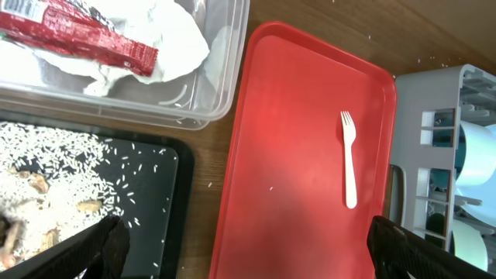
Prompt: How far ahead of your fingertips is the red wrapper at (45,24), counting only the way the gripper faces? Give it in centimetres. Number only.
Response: 15.4

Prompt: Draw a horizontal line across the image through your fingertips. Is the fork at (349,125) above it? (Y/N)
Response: Y

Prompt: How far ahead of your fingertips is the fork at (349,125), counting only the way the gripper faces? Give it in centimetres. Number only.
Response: 30.6

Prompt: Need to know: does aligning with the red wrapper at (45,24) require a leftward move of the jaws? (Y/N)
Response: Y

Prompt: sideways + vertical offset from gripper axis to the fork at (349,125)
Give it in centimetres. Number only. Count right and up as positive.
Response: (+16.3, -8.5)

